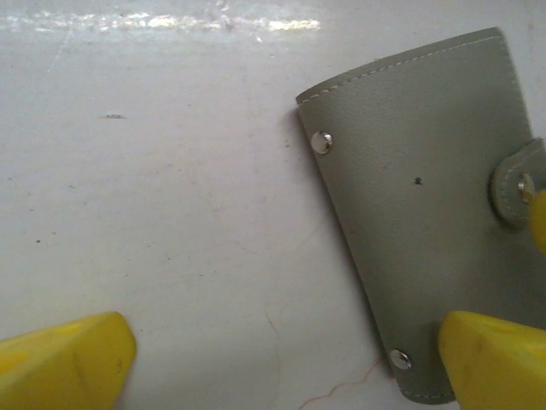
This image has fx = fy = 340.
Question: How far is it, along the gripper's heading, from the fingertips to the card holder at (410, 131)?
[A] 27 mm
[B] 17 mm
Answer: A

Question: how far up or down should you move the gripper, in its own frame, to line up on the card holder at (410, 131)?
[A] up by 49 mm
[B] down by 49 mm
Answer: A

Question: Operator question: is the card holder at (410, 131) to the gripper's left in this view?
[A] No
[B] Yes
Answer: A

